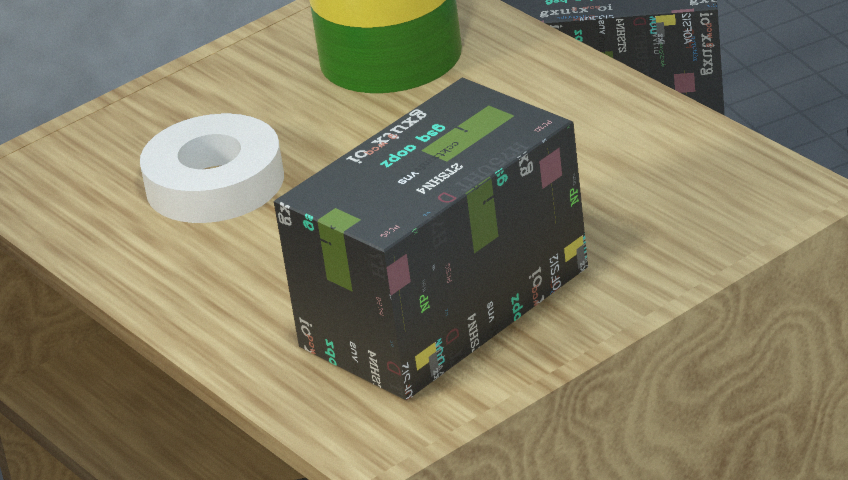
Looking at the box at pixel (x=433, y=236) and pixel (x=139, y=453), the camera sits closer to the box at pixel (x=433, y=236).
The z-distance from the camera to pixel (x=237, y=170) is five feet.
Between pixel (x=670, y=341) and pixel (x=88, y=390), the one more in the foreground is pixel (x=670, y=341).
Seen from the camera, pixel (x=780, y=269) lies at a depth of four feet.
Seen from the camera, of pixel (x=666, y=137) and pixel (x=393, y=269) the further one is pixel (x=666, y=137).
